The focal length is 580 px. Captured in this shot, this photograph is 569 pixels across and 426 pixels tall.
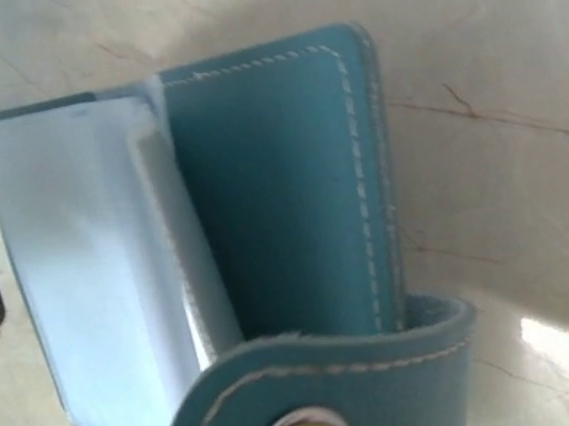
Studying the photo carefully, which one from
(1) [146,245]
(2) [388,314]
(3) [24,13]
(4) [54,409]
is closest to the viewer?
(2) [388,314]

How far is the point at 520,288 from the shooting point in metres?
0.107

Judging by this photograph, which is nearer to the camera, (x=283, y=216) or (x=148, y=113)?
(x=283, y=216)

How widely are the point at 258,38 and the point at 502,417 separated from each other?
97 millimetres

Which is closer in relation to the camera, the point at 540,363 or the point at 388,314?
the point at 388,314

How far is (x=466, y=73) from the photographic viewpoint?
0.336 feet

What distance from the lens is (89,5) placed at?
0.150m

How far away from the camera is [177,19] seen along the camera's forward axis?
5.34 inches

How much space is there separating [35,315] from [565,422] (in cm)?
14.8

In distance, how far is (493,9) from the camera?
0.318 ft

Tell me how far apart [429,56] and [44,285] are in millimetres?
123

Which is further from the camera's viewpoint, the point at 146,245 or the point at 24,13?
the point at 24,13

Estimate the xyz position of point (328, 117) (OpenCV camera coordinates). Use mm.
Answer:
(7, -14, 86)

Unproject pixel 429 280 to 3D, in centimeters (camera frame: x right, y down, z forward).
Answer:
(3.1, 1.4, 11.8)

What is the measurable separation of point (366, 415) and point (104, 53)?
12.2 cm

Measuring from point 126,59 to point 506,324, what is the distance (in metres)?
0.109

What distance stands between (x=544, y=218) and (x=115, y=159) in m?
0.090

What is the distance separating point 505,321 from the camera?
0.111m

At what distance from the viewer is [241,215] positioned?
0.353ft

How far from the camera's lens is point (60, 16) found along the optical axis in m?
0.157

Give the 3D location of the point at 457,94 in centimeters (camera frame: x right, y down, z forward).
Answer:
(3.2, -2.2, 10.4)

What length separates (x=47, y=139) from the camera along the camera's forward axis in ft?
0.479

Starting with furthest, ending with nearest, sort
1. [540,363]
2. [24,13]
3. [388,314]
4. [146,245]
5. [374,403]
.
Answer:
[24,13], [146,245], [540,363], [388,314], [374,403]
